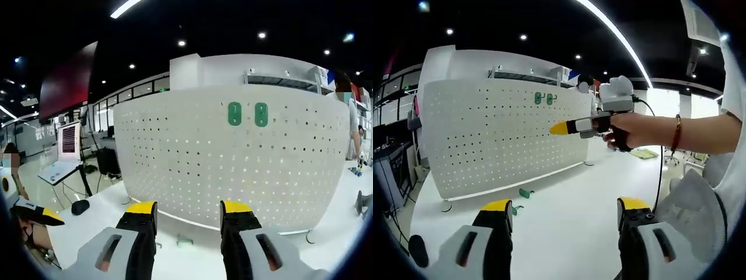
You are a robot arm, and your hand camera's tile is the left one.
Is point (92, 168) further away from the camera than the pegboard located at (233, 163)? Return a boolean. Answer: True
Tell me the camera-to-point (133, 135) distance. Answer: 34.6 cm
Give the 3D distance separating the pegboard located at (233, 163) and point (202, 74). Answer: 279.3 cm
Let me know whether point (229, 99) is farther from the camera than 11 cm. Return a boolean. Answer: True
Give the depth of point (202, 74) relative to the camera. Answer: 248.9 cm
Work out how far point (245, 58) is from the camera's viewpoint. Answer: 202.8 cm
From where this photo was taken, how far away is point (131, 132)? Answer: 34.7 cm
